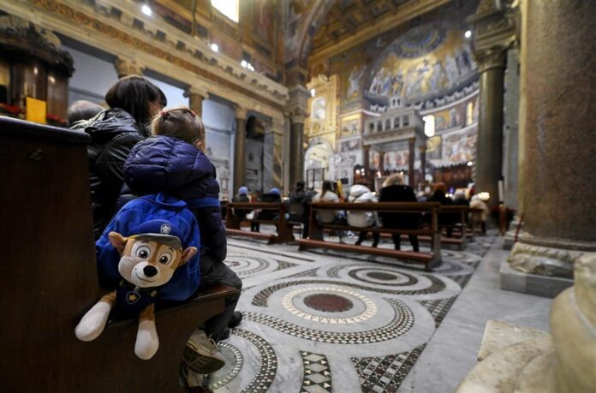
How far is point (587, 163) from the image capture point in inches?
87.3

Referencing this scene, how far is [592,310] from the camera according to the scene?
37 centimetres

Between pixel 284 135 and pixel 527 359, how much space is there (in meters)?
14.4

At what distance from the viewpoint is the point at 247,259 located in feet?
12.5

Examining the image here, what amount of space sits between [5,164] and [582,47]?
3.63 metres

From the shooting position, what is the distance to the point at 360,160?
2400 centimetres

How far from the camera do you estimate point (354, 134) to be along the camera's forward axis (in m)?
24.6

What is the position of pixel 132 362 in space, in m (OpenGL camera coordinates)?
(-0.52, -0.53, -0.84)

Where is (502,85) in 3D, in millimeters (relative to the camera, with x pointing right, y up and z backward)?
(6604, 3600, -8602)

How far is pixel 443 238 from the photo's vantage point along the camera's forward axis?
17.9 feet

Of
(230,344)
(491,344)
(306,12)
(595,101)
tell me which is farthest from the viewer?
(306,12)

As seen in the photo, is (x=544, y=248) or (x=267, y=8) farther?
(x=267, y=8)

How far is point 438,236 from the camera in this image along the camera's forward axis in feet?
11.7

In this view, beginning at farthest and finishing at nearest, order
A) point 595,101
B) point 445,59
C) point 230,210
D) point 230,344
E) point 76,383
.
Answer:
point 445,59 > point 230,210 > point 595,101 > point 230,344 > point 76,383

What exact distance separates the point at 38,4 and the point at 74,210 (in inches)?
399

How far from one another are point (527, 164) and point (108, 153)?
3.52 meters

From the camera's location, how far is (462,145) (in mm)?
19906

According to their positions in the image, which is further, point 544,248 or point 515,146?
point 515,146

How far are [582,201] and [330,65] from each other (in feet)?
84.5

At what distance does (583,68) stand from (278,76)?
1331 centimetres

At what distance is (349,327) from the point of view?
179 centimetres

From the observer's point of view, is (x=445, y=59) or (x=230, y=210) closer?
(x=230, y=210)

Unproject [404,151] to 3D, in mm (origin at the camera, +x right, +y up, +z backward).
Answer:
(9193, 3840, -22938)
